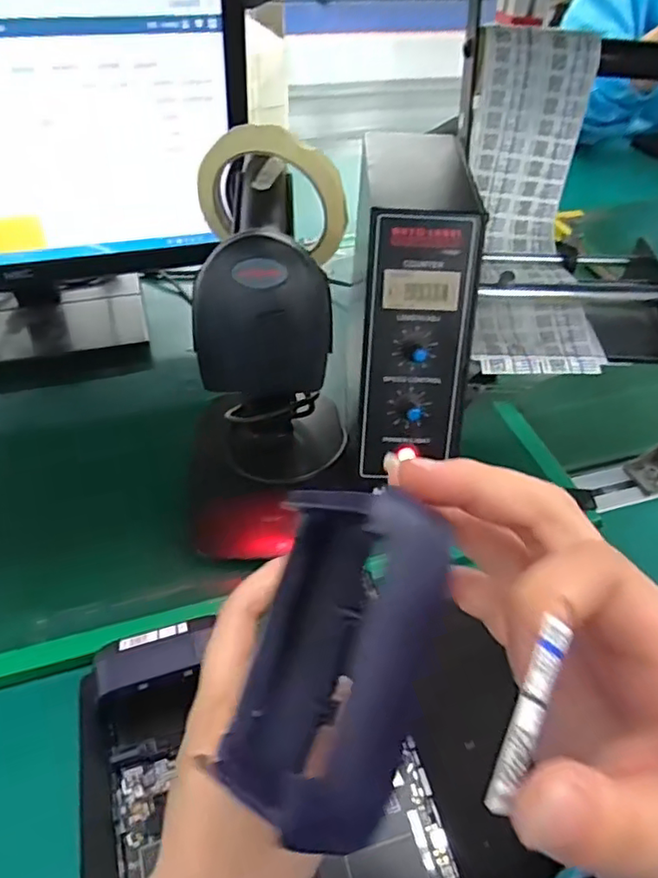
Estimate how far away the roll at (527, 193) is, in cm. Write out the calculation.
Edges: (534, 27), (538, 374)
Real size ≈ 25.1 cm
Size in the image = sqrt((538 - 534)^2 + (374 - 27)^2) = 347 px
Focal length ≈ 600 px
Distance from the camera = focal length * real size / size in the image = 600 * 25.1 / 347 = 43.4 cm
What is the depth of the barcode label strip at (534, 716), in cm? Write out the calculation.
Edges: (560, 620), (497, 815)
Real size ≈ 4.1 cm
Size in the image = sqrt((560 - 497)^2 + (815 - 620)^2) = 205 px
Distance from the camera = focal length * real size / size in the image = 600 * 4.1 / 205 = 12.0 cm
